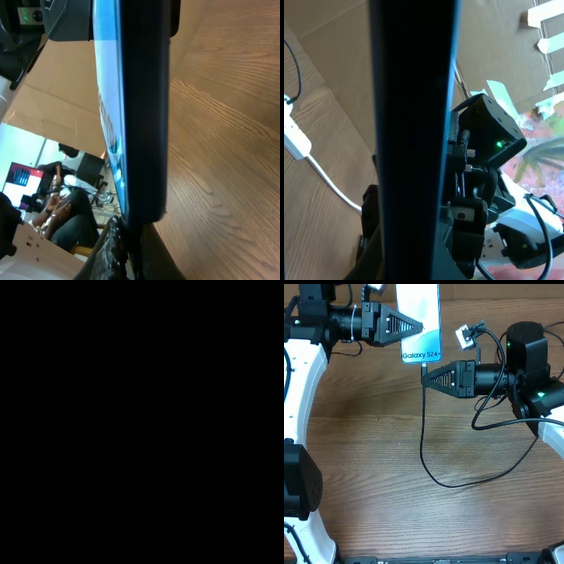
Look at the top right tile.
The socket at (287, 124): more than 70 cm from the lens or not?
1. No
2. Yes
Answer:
1
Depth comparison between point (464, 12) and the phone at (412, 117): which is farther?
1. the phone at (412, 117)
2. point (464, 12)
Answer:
2
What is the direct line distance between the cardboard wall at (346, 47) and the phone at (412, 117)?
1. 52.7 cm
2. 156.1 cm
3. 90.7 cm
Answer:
3
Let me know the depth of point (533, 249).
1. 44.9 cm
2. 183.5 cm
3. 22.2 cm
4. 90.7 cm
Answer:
1
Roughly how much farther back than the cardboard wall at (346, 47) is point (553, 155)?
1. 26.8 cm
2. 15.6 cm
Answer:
1
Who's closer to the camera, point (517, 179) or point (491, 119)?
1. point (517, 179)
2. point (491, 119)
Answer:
2
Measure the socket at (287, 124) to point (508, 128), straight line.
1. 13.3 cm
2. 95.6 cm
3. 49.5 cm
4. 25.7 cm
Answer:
3
